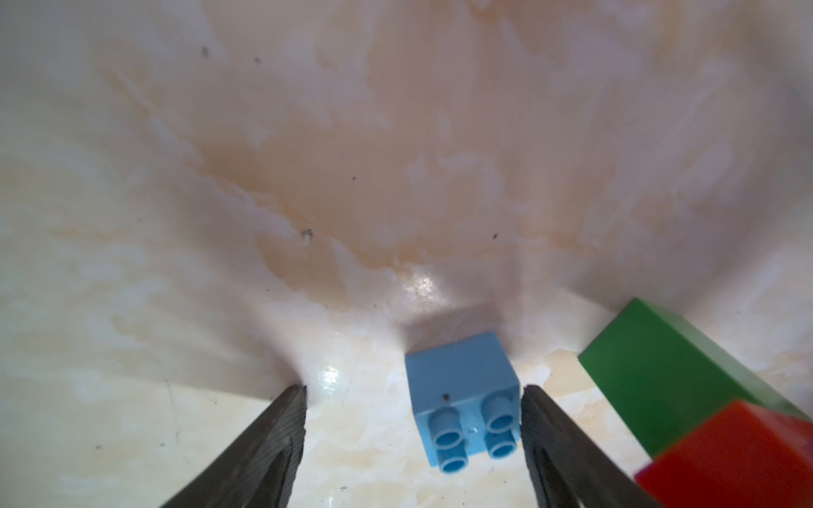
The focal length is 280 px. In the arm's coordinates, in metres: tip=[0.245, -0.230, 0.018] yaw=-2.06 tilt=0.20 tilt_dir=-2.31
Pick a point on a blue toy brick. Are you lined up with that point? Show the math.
Blue toy brick: at (461, 376)
Where the gripper would land: (408, 407)
Error right in the picture ≈ 0.015 m
Error up in the picture ≈ 0.018 m
Picture right, in the arm's axes = (cos(yaw), sin(yaw)) = (cos(-2.06), sin(-2.06)) = (-0.470, -0.883)
Picture up, in the arm's axes = (-sin(yaw), cos(yaw)) = (0.883, -0.470)
Move = error right × picture right + error up × picture up = 0.015 × (-0.470, -0.883) + 0.018 × (0.883, -0.470) = (0.009, -0.022) m
Target = tip + move = (0.245, -0.230) + (0.009, -0.022) = (0.254, -0.252) m
Length of the move = √(0.009² + (-0.022)²) = 0.024 m
Lined up (within 0.02 m)? 0.024 ≥ 0.02, so no
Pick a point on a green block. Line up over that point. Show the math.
Green block: at (667, 378)
Where the gripper would land: (408, 407)
Error right in the picture ≈ 0.077 m
Error up in the picture ≈ 0.016 m
Picture right, in the arm's axes = (cos(yaw), sin(yaw)) = (cos(-2.06), sin(-2.06)) = (-0.470, -0.883)
Picture up, in the arm's axes = (-sin(yaw), cos(yaw)) = (0.883, -0.470)
Move = error right × picture right + error up × picture up = 0.077 × (-0.470, -0.883) + 0.016 × (0.883, -0.470) = (-0.022, -0.076) m
Target = tip + move = (0.245, -0.230) + (-0.022, -0.076) = (0.223, -0.306) m
Length of the move = √((-0.022)² + (-0.076)²) = 0.079 m
Lined up already (within 0.02 m)? 0.079 ≥ 0.02, so no
